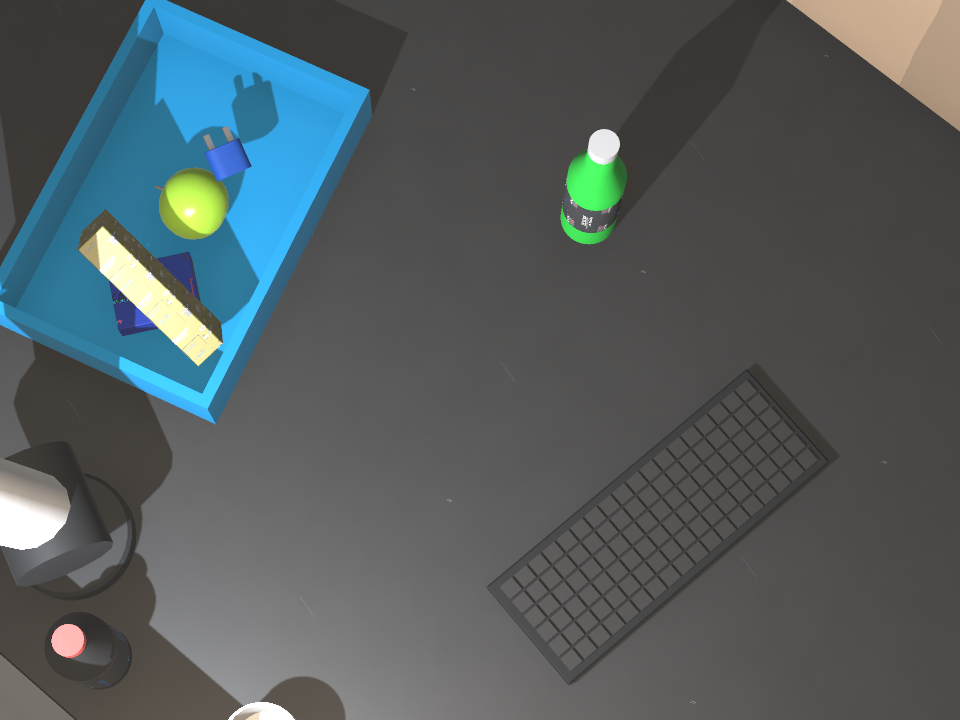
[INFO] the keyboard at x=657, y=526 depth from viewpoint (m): 2.03
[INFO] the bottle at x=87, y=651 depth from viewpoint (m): 1.86
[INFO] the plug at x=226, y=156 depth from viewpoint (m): 2.05
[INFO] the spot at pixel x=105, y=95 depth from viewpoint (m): 2.07
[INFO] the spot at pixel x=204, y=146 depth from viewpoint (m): 2.14
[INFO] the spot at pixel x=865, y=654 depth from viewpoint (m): 2.02
